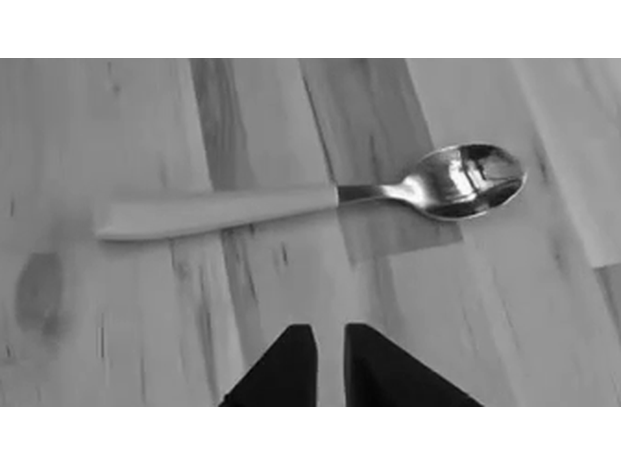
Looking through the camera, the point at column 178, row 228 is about 210 mm away.
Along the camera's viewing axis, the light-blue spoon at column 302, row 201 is 218 mm out.
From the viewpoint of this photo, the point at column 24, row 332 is 197 mm away.
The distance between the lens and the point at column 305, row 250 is 217 mm.
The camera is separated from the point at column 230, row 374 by 199 mm.
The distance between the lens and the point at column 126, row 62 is 240 mm.
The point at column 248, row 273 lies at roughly 212 mm from the camera.
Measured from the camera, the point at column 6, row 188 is 216 mm away.
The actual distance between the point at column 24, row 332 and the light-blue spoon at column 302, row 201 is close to 106 mm.
